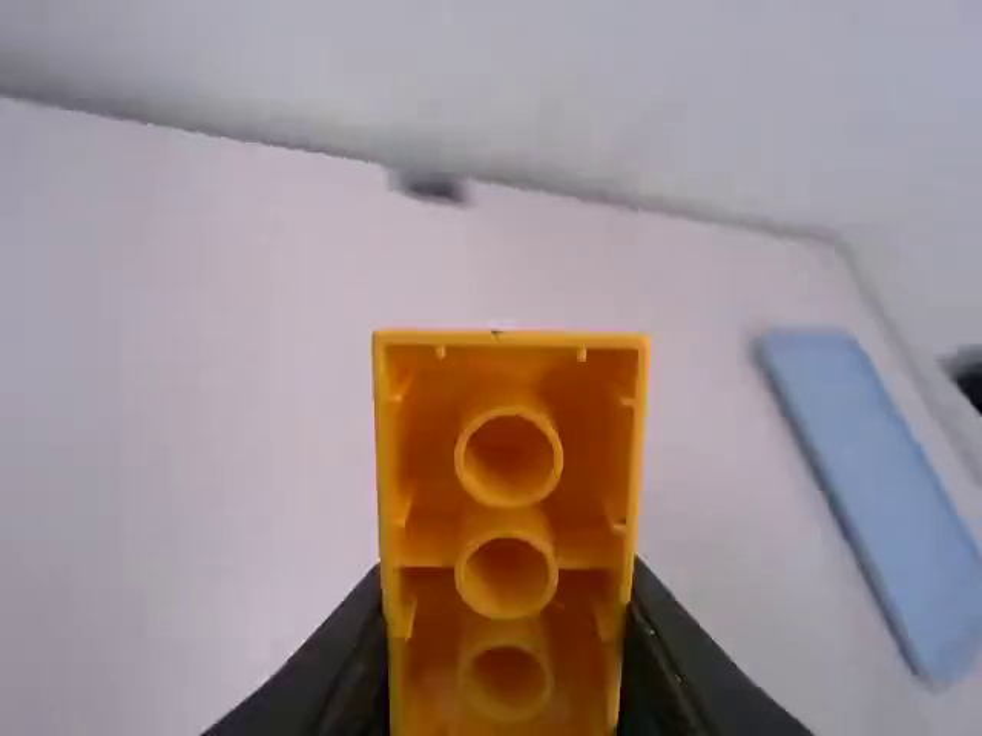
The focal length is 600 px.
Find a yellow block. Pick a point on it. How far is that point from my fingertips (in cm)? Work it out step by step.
Where the fingertips would meet: at (507, 591), depth: about 9.5 cm
Yellow block: at (507, 598), depth: about 7.3 cm
Forward = object depth - fingertip depth = 7.3 - 9.5 = -2.2 cm
Right of the fingertips: about 0.0 cm
Down from the fingertips: about -0.7 cm
Distance = sqrt(forward^2 + right^2 + down^2) = sqrt((-2.2)^2 + 0.0^2 + (-0.7)^2) = 2.3 cm
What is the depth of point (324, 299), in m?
0.371
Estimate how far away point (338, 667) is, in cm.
6.2
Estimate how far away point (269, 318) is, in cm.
34.4
